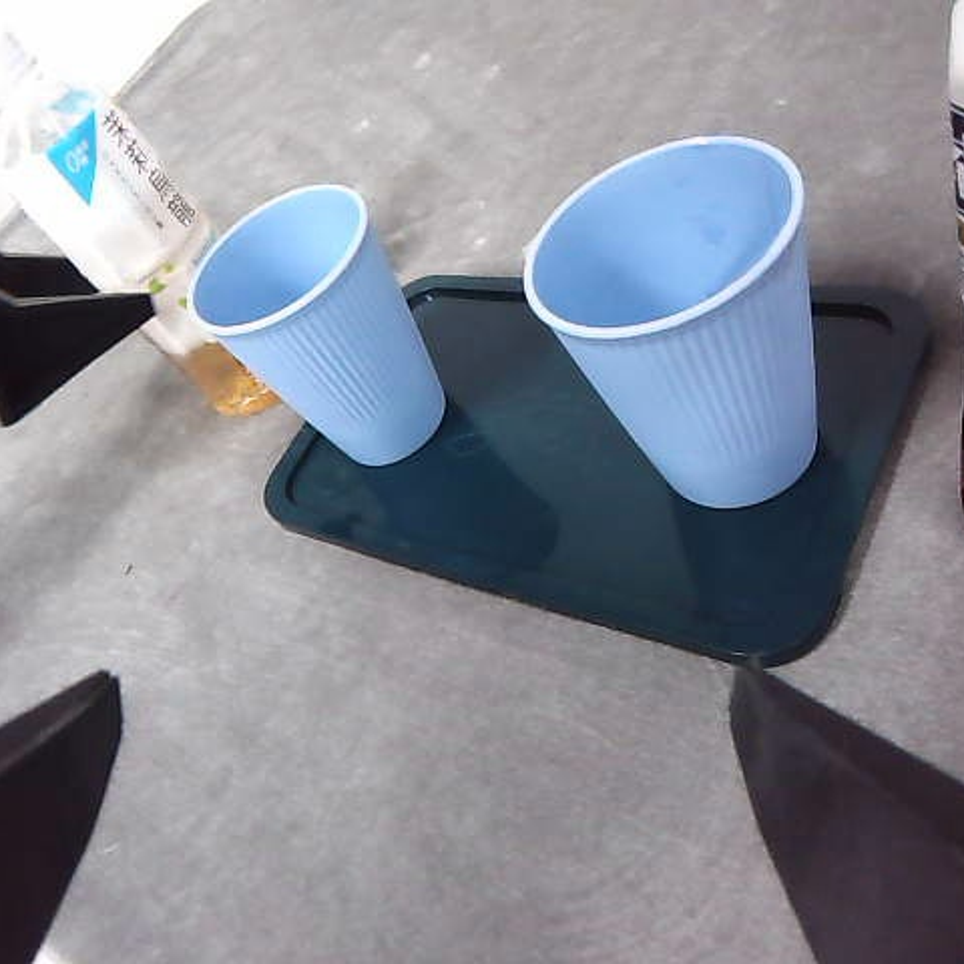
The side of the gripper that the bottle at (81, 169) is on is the left.
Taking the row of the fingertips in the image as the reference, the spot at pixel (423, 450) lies above it.
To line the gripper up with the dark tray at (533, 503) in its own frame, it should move 1.7 inches to the right and 2.8 inches down.
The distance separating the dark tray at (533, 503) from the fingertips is 10.0 inches.
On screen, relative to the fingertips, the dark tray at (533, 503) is higher.
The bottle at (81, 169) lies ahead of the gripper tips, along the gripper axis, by 12.5 inches.
